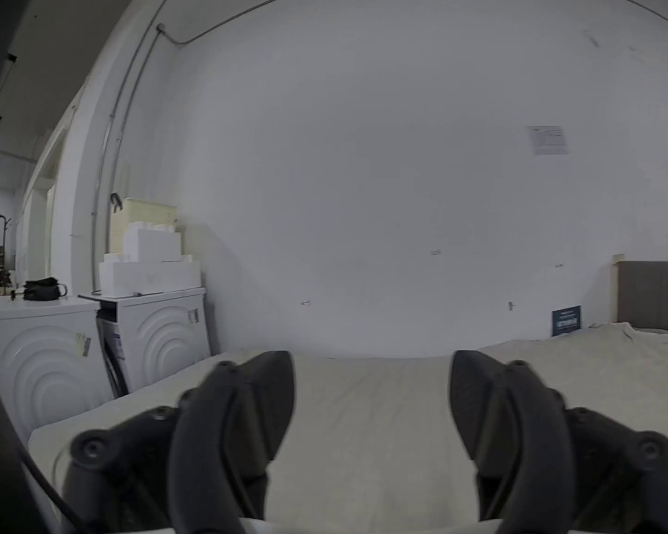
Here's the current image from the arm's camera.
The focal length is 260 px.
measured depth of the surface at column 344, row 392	0.829 m
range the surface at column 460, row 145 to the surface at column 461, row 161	0.082 m
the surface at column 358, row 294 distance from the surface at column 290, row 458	0.814 m
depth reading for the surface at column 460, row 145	1.036 m
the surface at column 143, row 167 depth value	1.708 m
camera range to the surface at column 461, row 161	1.040 m
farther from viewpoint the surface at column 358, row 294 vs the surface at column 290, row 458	The surface at column 358, row 294
